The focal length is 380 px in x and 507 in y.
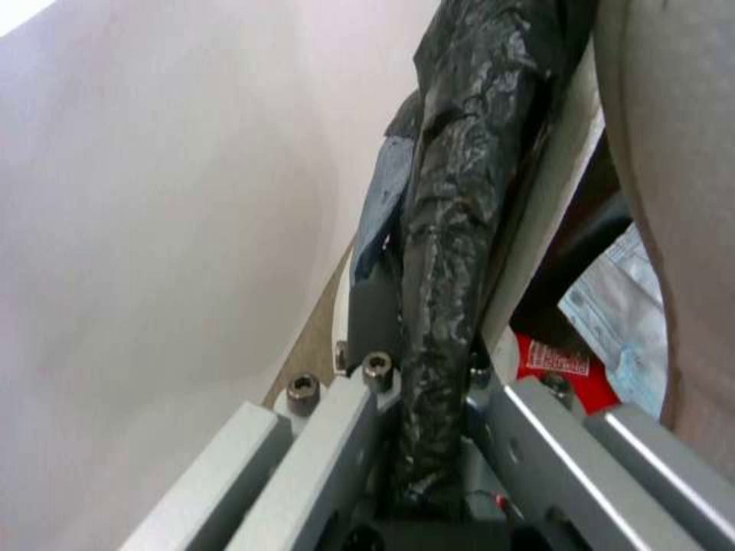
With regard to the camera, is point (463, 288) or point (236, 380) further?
point (236, 380)

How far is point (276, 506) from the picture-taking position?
65mm

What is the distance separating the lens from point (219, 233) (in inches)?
11.82

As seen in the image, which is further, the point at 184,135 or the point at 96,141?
the point at 184,135

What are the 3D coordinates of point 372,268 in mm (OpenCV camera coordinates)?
(2, -2, 131)

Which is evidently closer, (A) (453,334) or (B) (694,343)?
(A) (453,334)

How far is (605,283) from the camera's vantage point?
211mm

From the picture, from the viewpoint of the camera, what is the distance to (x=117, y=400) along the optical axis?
33.7 centimetres

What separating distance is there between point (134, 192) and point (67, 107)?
0.05 metres

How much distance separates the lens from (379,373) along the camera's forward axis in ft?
0.33

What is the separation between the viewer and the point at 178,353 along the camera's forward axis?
12.84 inches

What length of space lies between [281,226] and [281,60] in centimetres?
13.0

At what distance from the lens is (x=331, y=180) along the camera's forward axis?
463 millimetres

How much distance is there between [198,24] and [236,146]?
0.07 metres

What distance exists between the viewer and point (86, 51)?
0.17 metres

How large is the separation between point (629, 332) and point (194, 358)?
33.0 centimetres

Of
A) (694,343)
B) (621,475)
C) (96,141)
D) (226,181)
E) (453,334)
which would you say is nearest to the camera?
(621,475)

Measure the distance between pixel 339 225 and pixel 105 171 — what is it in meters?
0.36

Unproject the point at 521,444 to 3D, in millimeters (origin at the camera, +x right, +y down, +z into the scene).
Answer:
(34, 28, 84)

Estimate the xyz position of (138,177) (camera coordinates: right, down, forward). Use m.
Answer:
(-0.132, -0.042, 0.217)

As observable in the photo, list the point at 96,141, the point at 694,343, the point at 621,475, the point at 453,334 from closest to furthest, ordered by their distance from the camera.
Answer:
1. the point at 621,475
2. the point at 453,334
3. the point at 694,343
4. the point at 96,141

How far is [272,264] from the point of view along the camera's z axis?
1.309 feet

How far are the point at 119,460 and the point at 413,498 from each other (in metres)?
0.36
